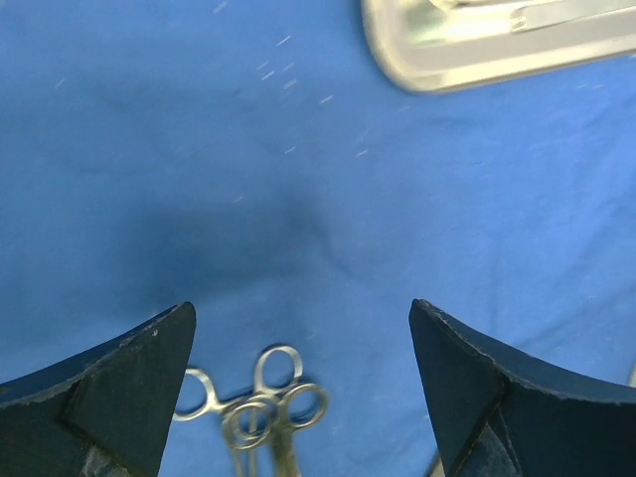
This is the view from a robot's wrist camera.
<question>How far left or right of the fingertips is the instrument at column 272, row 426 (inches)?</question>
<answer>0.8 left</answer>
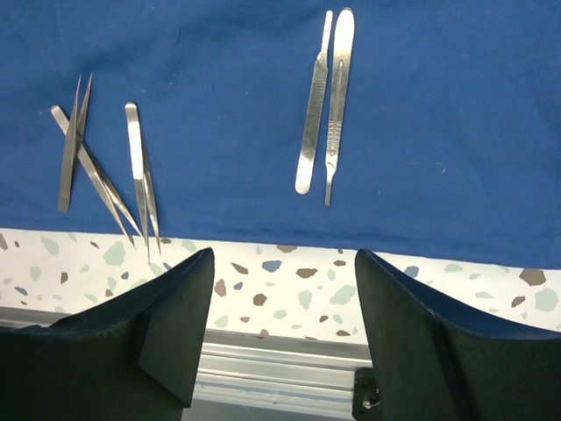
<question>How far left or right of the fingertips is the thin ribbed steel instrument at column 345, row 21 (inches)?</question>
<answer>1.5 right</answer>
